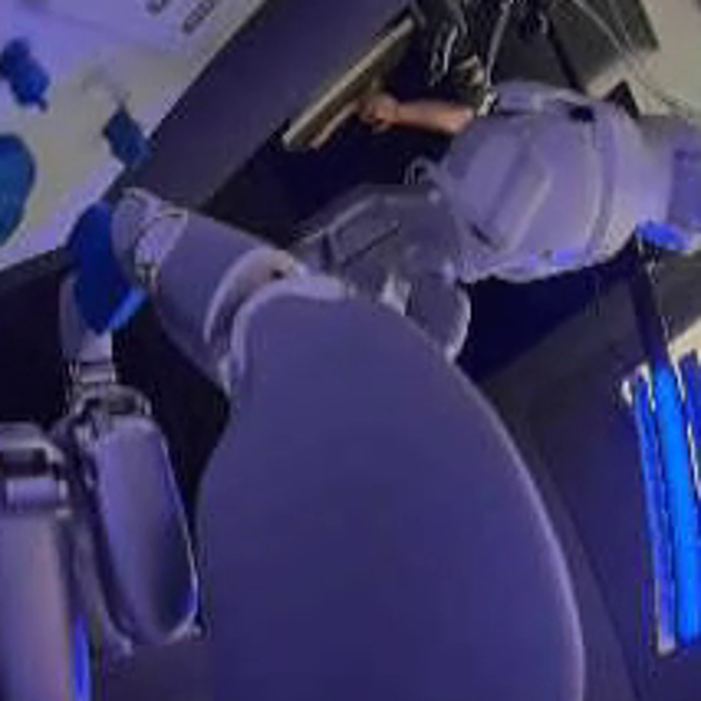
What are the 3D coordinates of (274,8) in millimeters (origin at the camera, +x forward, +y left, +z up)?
(278, 41, 192)

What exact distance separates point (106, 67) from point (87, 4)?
5.8cm

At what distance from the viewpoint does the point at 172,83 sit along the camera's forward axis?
0.241 m

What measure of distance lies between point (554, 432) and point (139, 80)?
2.535m

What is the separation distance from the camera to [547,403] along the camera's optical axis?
256.6 cm

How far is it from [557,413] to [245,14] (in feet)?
8.505

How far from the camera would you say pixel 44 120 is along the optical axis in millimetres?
154

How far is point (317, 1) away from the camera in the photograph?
33.0 cm

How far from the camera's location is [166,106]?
25.9 centimetres

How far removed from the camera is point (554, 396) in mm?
2580

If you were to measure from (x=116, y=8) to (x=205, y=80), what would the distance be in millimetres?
165

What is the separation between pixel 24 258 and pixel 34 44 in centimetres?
17.9

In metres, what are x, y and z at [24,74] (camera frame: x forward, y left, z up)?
(0.111, 0.103, 0.079)

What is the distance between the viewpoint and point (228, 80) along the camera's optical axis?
0.321 metres

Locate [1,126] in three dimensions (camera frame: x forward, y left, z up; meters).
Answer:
(0.132, 0.133, 0.077)

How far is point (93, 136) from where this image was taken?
0.207 meters

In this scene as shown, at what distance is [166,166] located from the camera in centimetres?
36.8
